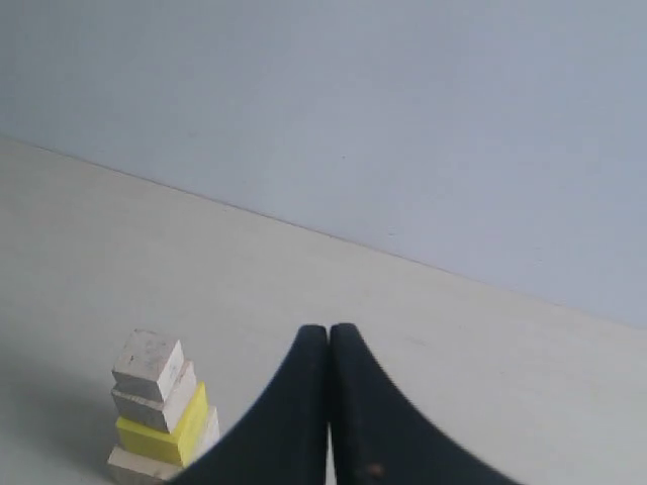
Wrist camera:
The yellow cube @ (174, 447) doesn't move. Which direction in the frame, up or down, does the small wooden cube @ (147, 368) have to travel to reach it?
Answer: Down
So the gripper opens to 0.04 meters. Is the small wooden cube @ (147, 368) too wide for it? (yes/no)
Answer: Yes
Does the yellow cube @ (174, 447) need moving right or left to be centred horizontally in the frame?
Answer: Right
